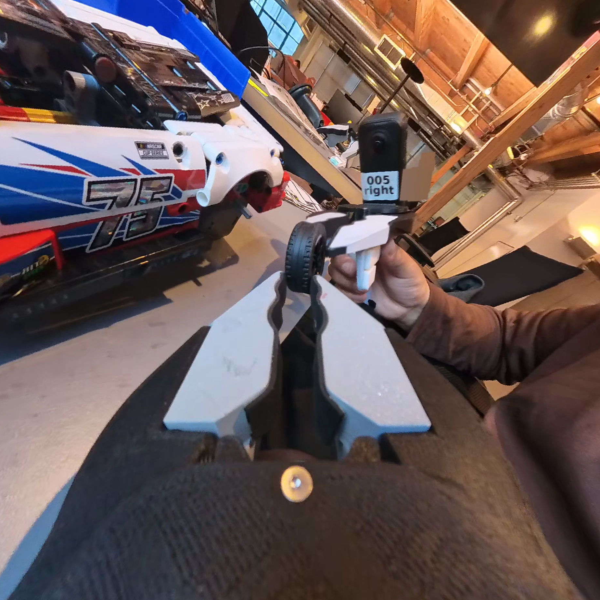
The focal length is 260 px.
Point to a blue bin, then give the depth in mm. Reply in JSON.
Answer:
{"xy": [176, 26], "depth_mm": 563}

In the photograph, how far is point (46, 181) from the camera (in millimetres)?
76

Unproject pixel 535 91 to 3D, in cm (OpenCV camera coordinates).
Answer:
(344.9, -304.2, 384.7)

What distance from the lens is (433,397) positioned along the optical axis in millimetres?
70

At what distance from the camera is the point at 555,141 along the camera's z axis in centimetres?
451.7

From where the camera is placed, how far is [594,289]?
13.580 feet

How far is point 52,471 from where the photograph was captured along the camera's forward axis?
0.272ft

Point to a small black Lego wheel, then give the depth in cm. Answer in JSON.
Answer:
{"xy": [303, 256], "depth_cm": 14.2}

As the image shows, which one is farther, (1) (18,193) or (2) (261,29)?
(2) (261,29)

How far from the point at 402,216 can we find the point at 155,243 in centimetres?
19.8

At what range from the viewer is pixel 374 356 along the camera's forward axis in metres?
0.08

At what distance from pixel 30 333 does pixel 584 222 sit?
19.756ft

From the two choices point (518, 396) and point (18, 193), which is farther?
point (518, 396)

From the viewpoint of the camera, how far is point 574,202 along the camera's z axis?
4.11m

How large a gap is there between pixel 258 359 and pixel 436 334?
326mm

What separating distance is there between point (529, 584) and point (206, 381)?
0.07 metres

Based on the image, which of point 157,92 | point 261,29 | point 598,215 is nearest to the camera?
point 157,92

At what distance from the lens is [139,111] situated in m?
0.10

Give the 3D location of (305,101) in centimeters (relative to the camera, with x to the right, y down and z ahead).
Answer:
(1.7, -60.0, 79.8)
